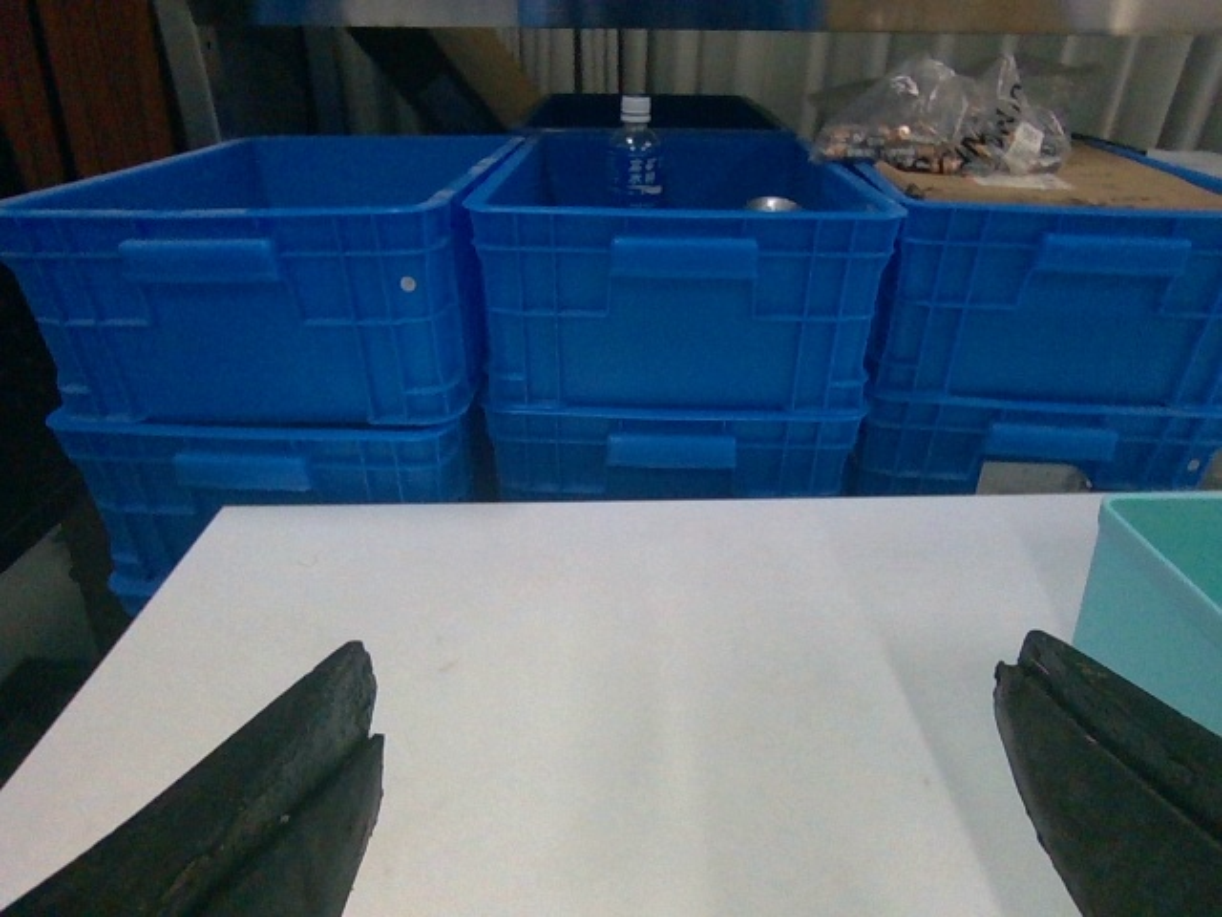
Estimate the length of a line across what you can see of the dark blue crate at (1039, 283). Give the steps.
Actual size ≈ 15.7 cm
Endpoints: (1033, 398), (1043, 208)
Size in pixels = √((1043 − 1033)² + (398 − 208)²) = 190 px
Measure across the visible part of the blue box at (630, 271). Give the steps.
Actual size ≈ 28.9 cm
Endpoints: (485, 271), (881, 271)
Size in pixels = 881 − 485 = 396 px
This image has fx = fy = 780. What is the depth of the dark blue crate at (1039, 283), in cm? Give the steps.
Distance from the camera = focal length × actual size ÷ size in pixels = 780 × 15.7 ÷ 190 = 64.5 cm
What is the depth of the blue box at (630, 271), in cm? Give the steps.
Distance from the camera = focal length × actual size ÷ size in pixels = 780 × 28.9 ÷ 396 = 56.9 cm
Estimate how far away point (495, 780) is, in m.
0.377
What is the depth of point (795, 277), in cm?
56.4
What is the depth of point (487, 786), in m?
0.374
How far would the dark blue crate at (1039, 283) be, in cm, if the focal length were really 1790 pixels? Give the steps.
Distance from the camera = focal length × actual size ÷ size in pixels = 1790 × 15.7 ÷ 190 = 147.9 cm
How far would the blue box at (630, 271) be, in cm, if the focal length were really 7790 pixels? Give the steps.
Distance from the camera = focal length × actual size ÷ size in pixels = 7790 × 28.9 ÷ 396 = 568.5 cm
